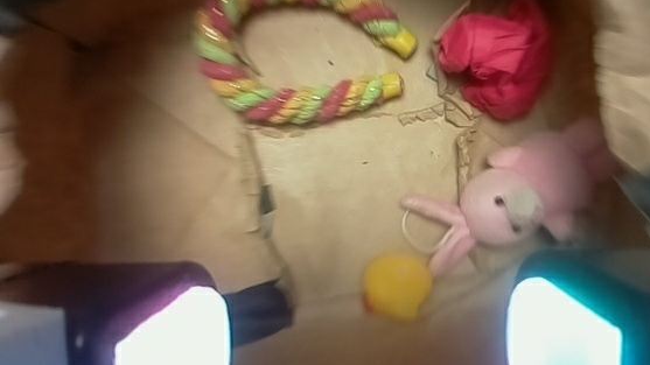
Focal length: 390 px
Check whether the yellow duck measures more than 2.2 inches from side to side. Answer yes or no.
No.
What is the depth value of the pink plush @ (538,181)? (in inches) A rough figure will do. Tell me briefly.
Estimated at 7 inches.
